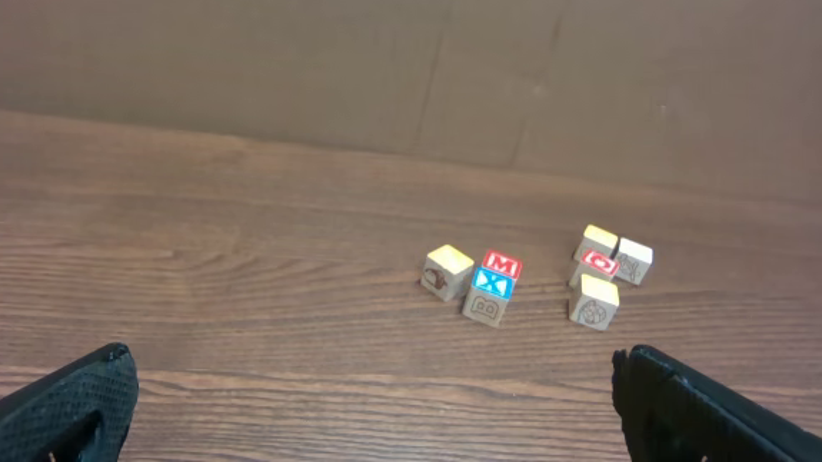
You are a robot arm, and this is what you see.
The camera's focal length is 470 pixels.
> is the pale block at 595,296 on the gripper's right side
Reply YES or NO.
YES
> The pale block at 595,296 is how far from the camera? I need it in cm.
37.1
